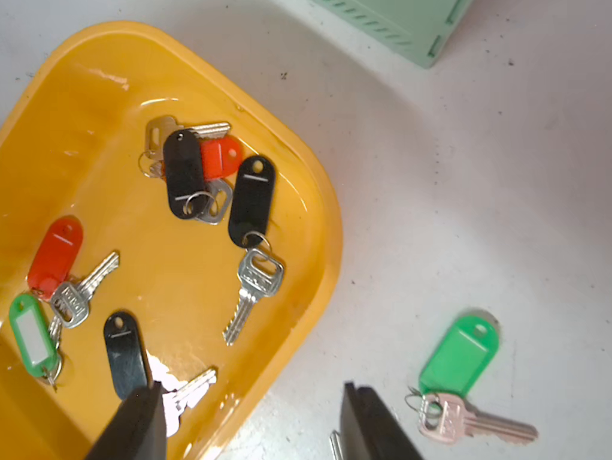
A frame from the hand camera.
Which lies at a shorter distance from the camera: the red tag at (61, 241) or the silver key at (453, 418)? The silver key is the nearer one.
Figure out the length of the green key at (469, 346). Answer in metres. It comes to about 0.042 meters.
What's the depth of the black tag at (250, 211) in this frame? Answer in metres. 0.223 meters.
